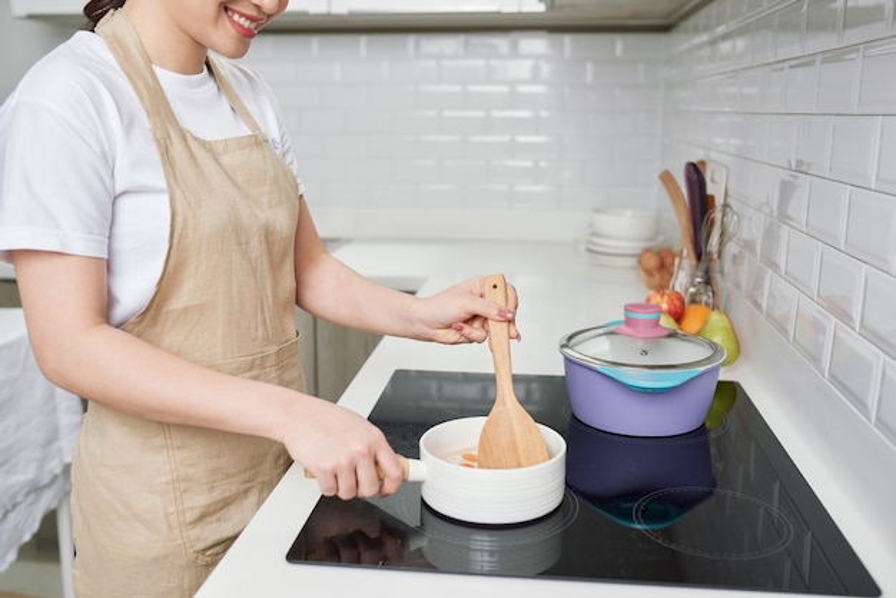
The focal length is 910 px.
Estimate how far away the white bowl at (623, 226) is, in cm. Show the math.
Edges: (590, 222), (657, 225)
Real size ≈ 18.1 cm
Apparent size = sqrt((657 - 590)^2 + (225 - 222)^2) = 67 px
Depth = focal length * real size / apparent size = 910 * 18.1 / 67 = 245.8 cm
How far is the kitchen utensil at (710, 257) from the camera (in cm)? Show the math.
Edges: (725, 203), (701, 305)
Real size ≈ 19.9 cm
Apparent size = sqrt((725 - 701)^2 + (305 - 203)^2) = 105 px
Depth = focal length * real size / apparent size = 910 * 19.9 / 105 = 172.5 cm
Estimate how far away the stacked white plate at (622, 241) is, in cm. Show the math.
Edges: (586, 239), (659, 239)
Real size ≈ 19.8 cm
Apparent size = 659 - 586 = 73 px
Depth = focal length * real size / apparent size = 910 * 19.8 / 73 = 246.8 cm
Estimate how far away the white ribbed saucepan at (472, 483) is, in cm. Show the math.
Edges: (399, 459), (564, 465)
Real size ≈ 16.4 cm
Apparent size = sqrt((564 - 399)^2 + (465 - 459)^2) = 165 px
Depth = focal length * real size / apparent size = 910 * 16.4 / 165 = 90.4 cm
